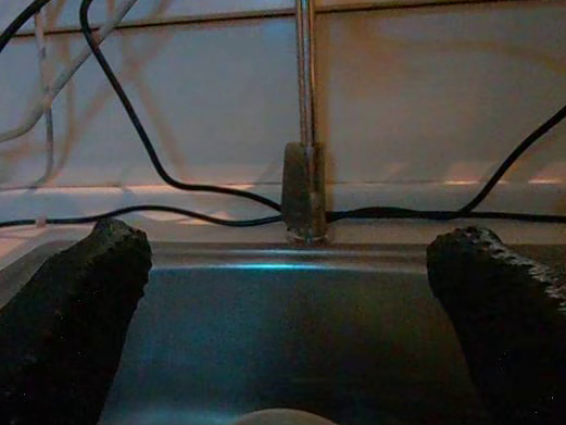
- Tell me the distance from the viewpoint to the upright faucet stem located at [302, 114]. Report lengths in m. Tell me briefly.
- Maybe 0.375 metres.
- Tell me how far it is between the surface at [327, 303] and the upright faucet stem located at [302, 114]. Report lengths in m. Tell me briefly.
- Close to 0.160 metres.
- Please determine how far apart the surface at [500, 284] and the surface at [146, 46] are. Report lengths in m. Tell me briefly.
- My estimate is 0.390 metres.
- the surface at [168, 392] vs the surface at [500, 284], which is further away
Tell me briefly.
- The more distant is the surface at [168, 392].
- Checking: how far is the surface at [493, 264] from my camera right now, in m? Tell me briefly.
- Roughly 0.084 metres from the viewpoint.
